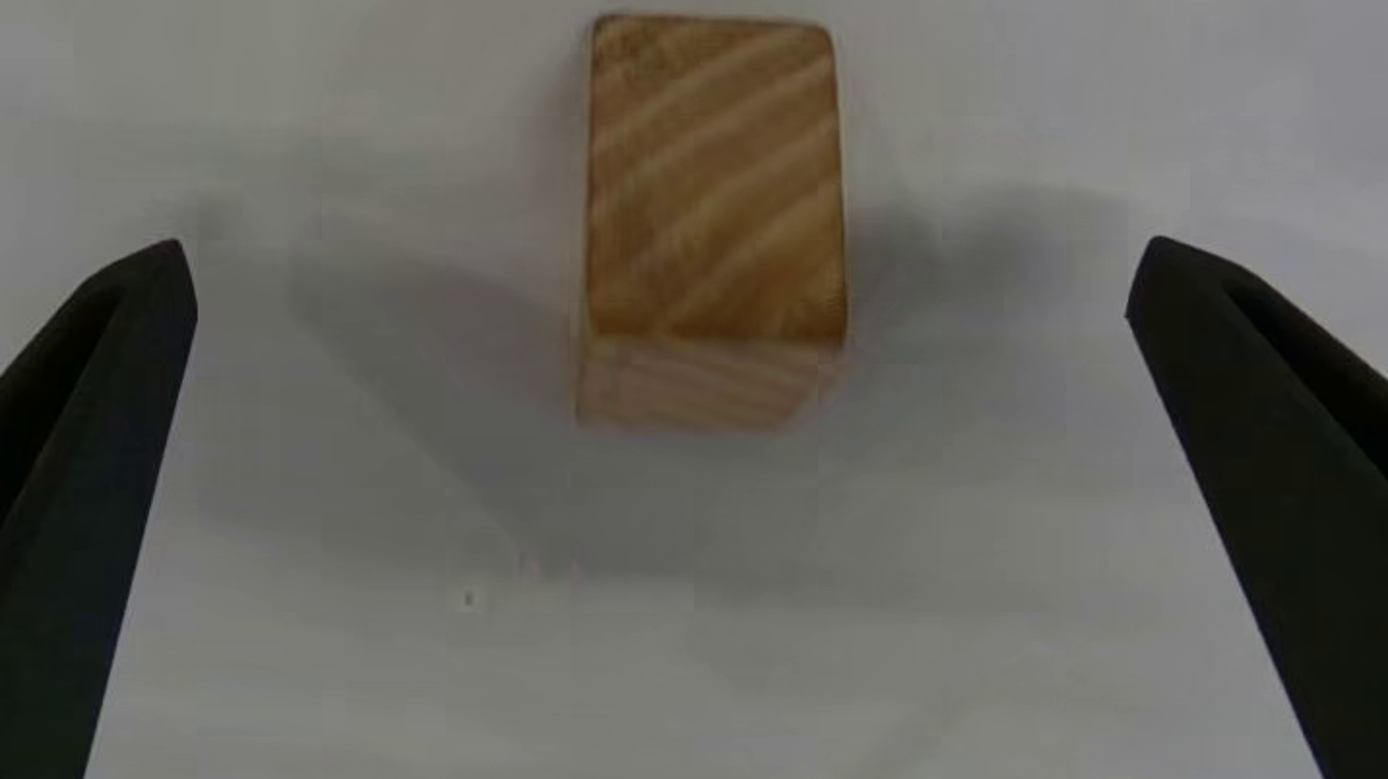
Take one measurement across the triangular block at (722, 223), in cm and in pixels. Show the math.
True size ≈ 2.5 cm
Edges: (582, 218), (846, 229)
Apparent size = √((846 − 582)² + (229 − 218)²) = 264 px
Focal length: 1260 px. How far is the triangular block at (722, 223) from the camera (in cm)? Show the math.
Distance from the camera = focal length × true size ÷ apparent size = 1260 × 2.5 ÷ 264 = 11.9 cm
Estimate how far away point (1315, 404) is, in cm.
9.6
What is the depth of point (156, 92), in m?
0.133
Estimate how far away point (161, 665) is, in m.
0.169
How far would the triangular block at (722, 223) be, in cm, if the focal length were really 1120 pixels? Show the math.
Distance from the camera = focal length × true size ÷ apparent size = 1120 × 2.5 ÷ 264 = 10.6 cm
